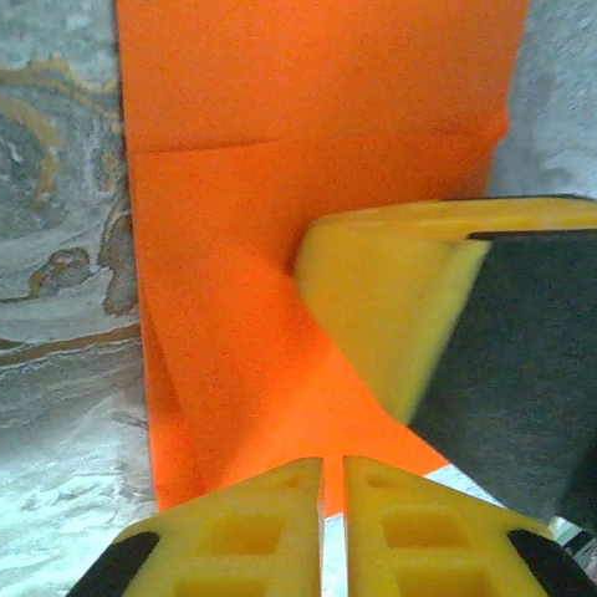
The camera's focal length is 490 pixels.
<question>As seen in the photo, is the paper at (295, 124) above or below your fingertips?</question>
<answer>above</answer>
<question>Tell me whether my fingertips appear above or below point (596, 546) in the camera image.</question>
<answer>above</answer>
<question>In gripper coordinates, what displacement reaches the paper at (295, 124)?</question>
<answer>left 0.007 metres, then up 0.062 metres, then forward 0.029 metres</answer>
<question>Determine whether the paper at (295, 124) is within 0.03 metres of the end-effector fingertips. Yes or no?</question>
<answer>no</answer>
